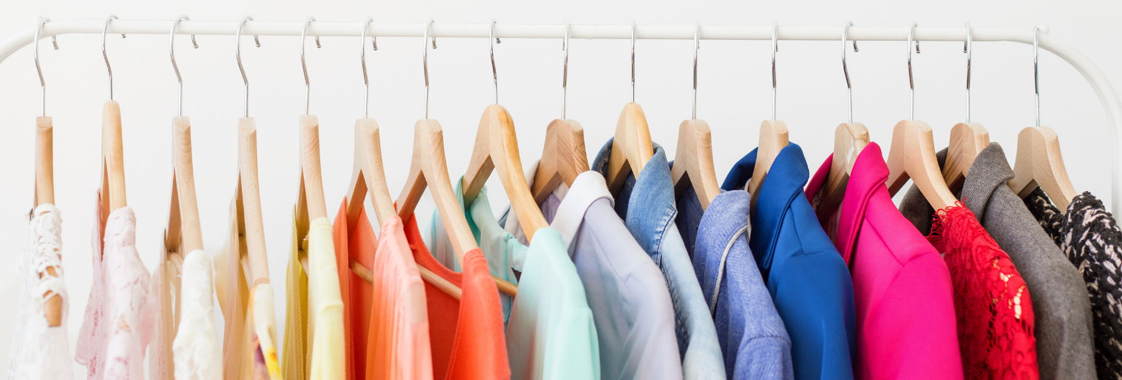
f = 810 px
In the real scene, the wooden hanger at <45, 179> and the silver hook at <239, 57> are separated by 186 millimeters, point to point.
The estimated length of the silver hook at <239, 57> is 87 millimeters.
